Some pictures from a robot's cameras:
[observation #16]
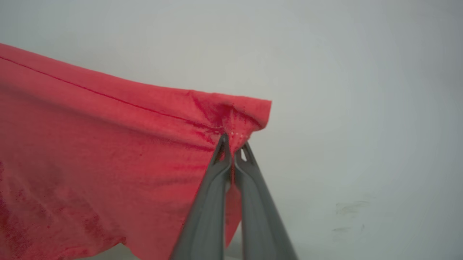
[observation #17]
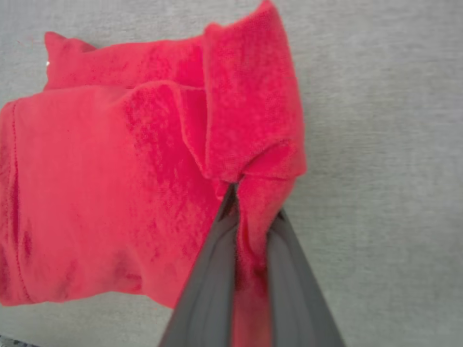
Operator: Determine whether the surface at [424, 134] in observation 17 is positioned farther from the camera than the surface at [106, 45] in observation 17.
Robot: No.
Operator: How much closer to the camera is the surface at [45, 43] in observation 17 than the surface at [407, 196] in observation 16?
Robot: 26.8 centimetres.
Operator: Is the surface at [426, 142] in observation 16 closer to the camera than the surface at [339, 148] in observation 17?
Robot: No.
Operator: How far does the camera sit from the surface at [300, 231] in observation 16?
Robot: 51.6 centimetres.
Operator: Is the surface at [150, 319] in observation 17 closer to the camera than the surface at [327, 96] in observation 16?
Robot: Yes.
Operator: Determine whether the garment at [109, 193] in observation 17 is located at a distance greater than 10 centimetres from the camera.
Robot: Yes.
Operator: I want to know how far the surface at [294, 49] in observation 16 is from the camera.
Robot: 32.1 centimetres.
